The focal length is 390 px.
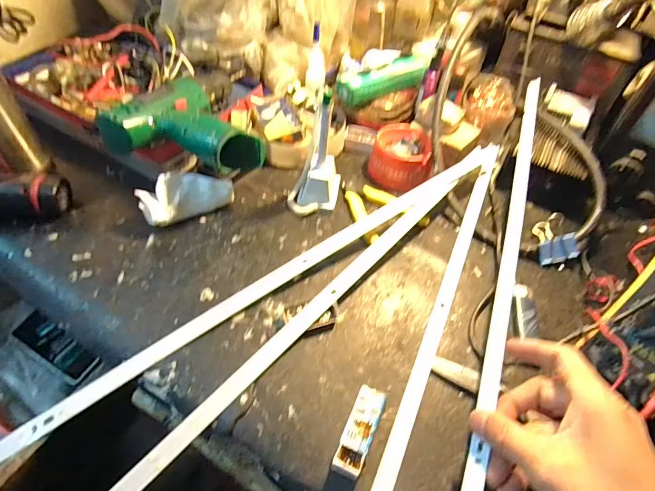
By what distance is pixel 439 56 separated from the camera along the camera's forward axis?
51.4 cm

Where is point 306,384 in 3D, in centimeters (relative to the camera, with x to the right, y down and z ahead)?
(-1.6, 11.6, 32.5)

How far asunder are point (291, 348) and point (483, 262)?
0.774 ft

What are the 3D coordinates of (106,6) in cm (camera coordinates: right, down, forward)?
(-33.8, -37.0, 63.1)

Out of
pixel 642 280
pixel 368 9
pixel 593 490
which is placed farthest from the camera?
pixel 368 9

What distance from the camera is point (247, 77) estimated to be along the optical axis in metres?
0.578

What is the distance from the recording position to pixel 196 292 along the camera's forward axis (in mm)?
381

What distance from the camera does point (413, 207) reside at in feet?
1.466

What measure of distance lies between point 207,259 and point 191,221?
59 mm

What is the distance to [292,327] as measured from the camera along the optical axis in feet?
1.150

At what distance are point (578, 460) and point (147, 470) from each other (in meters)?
0.280

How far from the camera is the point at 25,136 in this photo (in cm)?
45.6

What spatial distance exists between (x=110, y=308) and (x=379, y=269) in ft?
0.836

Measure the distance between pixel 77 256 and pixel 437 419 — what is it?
371 mm

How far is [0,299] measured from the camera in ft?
1.641

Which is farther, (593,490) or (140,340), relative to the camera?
(140,340)

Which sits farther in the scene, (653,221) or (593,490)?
(653,221)

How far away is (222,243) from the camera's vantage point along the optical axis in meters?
0.421

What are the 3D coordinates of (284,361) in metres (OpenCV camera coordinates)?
(-0.036, 0.100, 0.338)

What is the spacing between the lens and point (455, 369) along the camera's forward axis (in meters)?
0.338

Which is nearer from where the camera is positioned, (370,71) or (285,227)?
(285,227)

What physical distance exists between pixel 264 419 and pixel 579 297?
13.71 inches

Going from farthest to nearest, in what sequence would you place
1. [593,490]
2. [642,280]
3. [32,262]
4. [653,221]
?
[653,221], [32,262], [642,280], [593,490]
